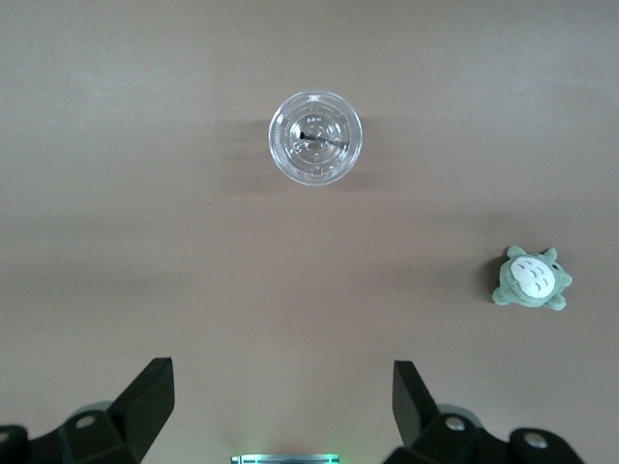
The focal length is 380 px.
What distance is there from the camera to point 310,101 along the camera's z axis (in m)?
0.384

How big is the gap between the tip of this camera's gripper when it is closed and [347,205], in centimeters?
41.1

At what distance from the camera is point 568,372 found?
641 millimetres

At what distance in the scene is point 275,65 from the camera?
1.654 feet

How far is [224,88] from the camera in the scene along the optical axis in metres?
0.511

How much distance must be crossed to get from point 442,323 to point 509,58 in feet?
1.329

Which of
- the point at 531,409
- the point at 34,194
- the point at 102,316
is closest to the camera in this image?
the point at 34,194

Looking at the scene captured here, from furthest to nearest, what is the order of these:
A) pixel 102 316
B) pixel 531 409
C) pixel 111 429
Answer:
pixel 531 409
pixel 102 316
pixel 111 429

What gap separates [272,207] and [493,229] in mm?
339

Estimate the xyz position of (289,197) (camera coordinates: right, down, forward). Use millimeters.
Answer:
(-33, -53, 553)

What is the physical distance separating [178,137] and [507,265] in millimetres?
514

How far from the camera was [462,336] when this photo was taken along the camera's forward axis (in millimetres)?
620

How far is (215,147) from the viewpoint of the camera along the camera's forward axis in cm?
53.1

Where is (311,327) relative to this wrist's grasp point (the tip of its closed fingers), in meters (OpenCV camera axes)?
(0.011, 0.093, 0.447)

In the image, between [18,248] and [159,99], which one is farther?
[18,248]

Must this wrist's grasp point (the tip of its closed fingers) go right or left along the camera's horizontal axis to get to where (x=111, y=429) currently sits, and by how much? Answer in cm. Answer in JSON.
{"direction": "left", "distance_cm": 4.7}

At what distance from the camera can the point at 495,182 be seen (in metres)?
0.551

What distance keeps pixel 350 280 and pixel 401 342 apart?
0.468 feet

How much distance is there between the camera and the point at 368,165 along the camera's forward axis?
21.33 inches

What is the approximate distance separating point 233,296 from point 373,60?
403 mm

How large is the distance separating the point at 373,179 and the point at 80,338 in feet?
1.764

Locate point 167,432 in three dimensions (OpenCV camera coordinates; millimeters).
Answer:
(-258, 356, 663)

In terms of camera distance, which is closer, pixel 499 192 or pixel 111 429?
pixel 111 429

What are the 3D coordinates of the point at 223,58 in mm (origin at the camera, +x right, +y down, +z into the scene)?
(-119, -236, 501)

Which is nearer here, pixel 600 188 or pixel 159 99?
pixel 159 99

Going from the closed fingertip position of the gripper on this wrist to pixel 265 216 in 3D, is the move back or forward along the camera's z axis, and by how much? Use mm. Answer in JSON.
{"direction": "forward", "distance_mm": 396}

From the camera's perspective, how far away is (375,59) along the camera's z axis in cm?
50.4
